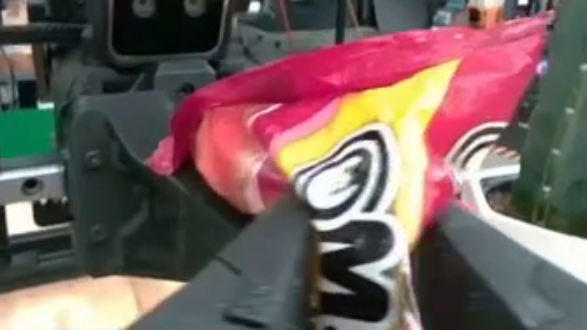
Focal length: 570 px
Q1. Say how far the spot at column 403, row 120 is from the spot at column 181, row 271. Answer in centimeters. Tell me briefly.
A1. Approximately 10.1 centimetres.

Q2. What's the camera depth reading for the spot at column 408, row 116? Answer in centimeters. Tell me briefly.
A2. That's 9.1 centimetres.

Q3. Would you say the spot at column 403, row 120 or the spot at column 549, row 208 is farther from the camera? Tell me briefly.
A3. It would be the spot at column 549, row 208.

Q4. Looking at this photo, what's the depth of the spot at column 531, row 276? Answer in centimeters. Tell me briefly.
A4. Its depth is about 7.0 centimetres.

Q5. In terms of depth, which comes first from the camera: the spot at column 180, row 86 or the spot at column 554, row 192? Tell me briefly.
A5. That's the spot at column 180, row 86.

